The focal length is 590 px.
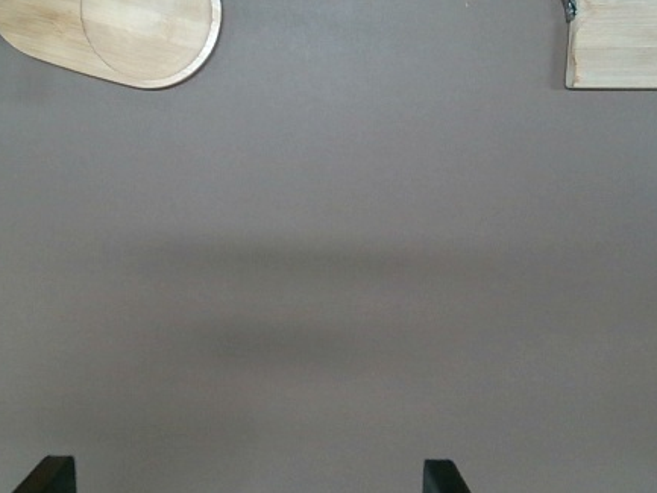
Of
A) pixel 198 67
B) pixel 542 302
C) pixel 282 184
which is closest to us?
pixel 198 67

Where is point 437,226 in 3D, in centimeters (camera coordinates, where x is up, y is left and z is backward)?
(2.0, -10.8, -59.5)

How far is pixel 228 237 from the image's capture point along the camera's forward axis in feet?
1.91

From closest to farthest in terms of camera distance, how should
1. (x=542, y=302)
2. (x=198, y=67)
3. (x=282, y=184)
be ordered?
(x=198, y=67) → (x=282, y=184) → (x=542, y=302)

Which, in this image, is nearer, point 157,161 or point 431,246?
point 157,161

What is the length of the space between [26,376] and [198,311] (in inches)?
7.76

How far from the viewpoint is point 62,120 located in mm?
547

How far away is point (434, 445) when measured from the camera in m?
0.64

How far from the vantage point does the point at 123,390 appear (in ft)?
1.99

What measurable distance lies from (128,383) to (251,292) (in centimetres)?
16.4

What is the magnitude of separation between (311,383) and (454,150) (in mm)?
277

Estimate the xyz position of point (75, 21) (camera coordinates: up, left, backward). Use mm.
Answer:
(206, 232, -521)

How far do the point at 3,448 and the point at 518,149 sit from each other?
621 mm

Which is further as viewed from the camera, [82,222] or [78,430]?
[78,430]

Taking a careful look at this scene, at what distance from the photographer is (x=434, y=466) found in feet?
0.47

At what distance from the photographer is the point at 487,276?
0.61 metres

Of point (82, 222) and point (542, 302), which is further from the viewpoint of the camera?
point (542, 302)

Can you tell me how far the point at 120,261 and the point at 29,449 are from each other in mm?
238

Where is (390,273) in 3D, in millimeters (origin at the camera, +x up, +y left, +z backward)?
(-28, -62, -601)

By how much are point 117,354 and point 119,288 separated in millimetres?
71

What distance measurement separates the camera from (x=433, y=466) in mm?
143

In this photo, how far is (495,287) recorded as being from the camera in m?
0.61

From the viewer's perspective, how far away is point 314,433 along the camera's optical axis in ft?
2.07
